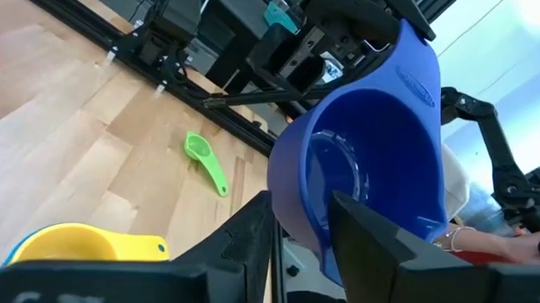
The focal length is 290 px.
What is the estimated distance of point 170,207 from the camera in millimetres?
433

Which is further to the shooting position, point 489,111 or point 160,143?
point 489,111

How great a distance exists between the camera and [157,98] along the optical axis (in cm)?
59.1

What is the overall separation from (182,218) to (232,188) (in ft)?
0.480

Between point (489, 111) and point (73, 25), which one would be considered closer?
point (73, 25)

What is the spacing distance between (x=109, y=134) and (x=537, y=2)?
238.5 cm

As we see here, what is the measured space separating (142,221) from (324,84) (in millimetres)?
437

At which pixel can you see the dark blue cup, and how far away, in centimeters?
(368, 165), 15.6 centimeters

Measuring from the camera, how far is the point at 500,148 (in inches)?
26.11

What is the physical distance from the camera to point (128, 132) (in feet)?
1.553

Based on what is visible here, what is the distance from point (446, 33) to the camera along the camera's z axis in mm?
1884

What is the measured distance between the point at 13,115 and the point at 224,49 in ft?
2.415

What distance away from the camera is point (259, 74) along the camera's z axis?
24.0 cm

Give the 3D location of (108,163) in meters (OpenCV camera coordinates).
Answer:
(-0.228, 0.017, 0.410)

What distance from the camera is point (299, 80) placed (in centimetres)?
26.4

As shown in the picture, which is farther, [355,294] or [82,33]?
[82,33]

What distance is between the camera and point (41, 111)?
1.283 ft

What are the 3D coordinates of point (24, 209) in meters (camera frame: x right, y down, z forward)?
(-0.255, 0.061, 0.301)
